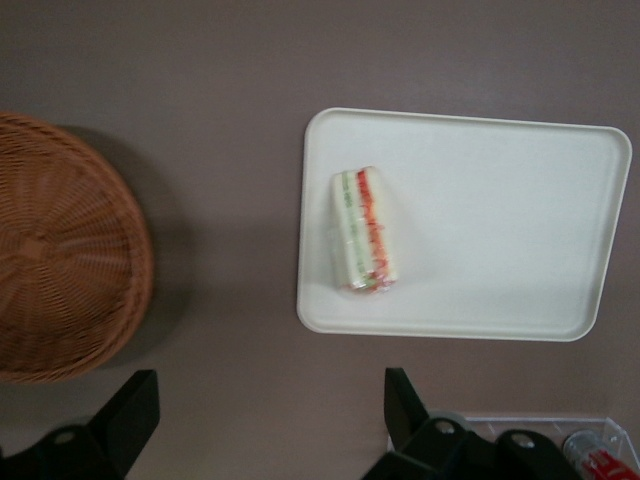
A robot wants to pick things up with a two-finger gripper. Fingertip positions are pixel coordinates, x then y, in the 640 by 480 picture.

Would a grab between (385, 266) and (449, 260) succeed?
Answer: No

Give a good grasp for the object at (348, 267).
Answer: [[323, 252], [407, 248]]

